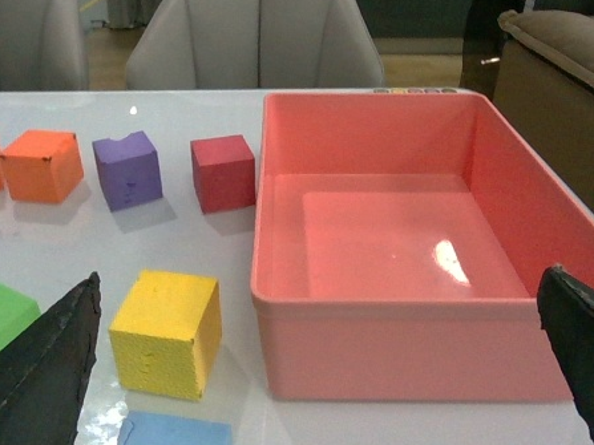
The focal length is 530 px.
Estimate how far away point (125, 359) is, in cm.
36.3
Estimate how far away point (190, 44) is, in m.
1.023
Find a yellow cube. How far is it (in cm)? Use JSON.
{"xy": [166, 326], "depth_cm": 35.2}
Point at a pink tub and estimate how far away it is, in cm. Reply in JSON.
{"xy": [415, 221], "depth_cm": 55.5}
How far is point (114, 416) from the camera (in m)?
0.367
